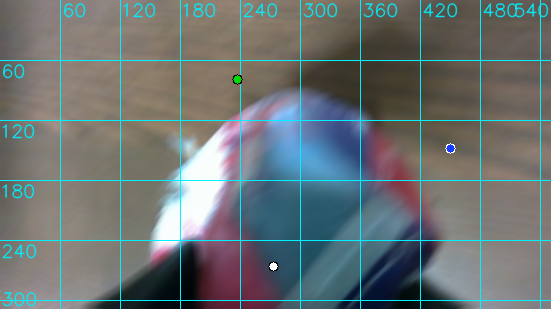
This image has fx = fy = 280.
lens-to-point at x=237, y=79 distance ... 20.2 cm
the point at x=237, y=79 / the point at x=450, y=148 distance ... 14.7 cm
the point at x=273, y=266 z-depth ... 8.3 cm
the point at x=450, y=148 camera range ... 16.6 cm
